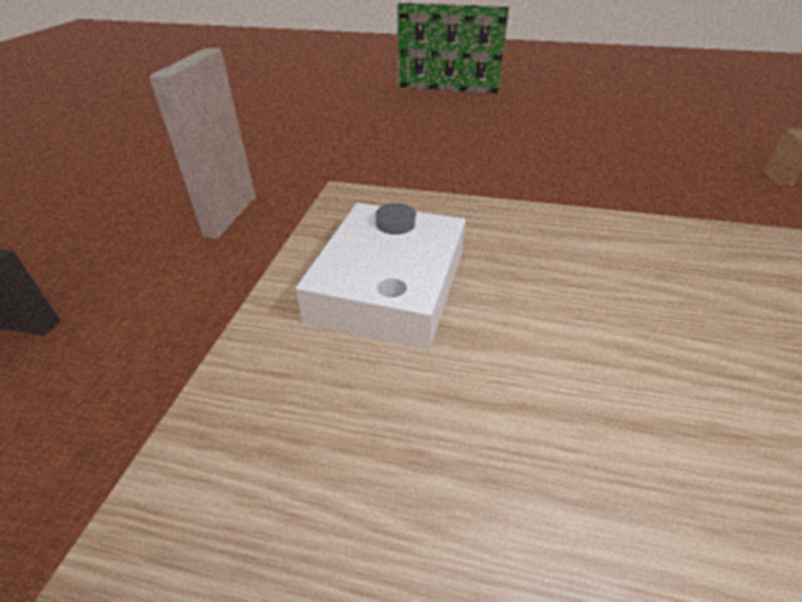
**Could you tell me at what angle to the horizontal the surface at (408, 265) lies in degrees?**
0°

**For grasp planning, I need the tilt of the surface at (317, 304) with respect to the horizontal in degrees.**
90°

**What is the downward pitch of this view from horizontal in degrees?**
42°

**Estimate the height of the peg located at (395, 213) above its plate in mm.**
15 mm

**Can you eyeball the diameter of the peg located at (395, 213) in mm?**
51 mm

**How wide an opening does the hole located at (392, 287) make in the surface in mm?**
32 mm

